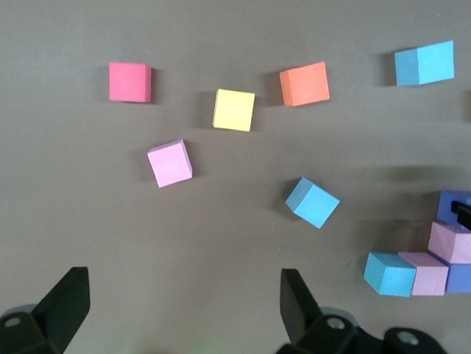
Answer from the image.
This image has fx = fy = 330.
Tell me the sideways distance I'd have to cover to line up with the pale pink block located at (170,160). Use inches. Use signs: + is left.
2.0

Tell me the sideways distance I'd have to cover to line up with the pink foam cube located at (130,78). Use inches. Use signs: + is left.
4.4

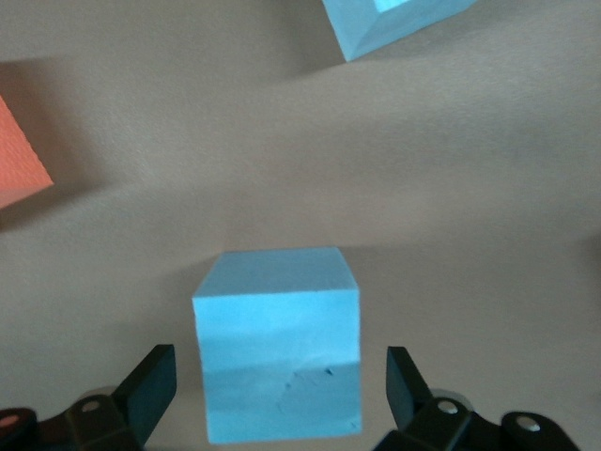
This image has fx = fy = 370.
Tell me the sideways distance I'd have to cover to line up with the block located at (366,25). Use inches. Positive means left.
-1.3

